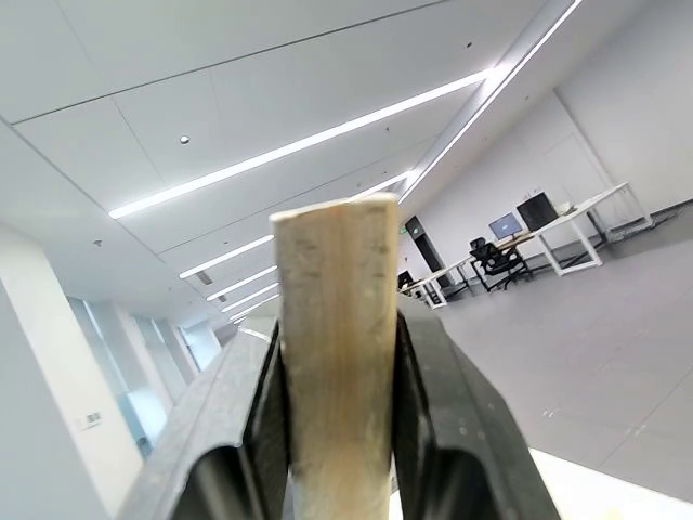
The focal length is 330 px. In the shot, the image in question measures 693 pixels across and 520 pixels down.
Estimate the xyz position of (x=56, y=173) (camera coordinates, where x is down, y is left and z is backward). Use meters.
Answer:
(-0.629, 1.721, -1.954)

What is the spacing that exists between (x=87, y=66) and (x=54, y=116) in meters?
0.342

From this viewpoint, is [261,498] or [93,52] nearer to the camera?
[261,498]

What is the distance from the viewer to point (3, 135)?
1589mm

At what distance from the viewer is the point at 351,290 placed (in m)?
0.065

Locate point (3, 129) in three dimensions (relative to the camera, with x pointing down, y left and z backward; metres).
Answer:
(-0.731, 1.666, -1.562)

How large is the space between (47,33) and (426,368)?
6.616 ft

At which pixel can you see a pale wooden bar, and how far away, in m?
(335, 325), 0.066 m

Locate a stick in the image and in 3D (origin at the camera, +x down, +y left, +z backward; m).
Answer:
[329,271], at (-0.001, 0.003, -0.064)

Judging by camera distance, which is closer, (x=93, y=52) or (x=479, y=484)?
(x=479, y=484)

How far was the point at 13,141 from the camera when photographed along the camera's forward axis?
1641mm

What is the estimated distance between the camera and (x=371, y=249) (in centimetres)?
6.3

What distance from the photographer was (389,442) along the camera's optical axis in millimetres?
74

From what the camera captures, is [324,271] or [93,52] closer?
[324,271]

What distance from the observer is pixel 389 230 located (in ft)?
0.210

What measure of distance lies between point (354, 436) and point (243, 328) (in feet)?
0.110

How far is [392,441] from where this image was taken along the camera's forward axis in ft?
0.245

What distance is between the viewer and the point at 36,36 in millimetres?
1283

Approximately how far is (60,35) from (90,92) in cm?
31.8
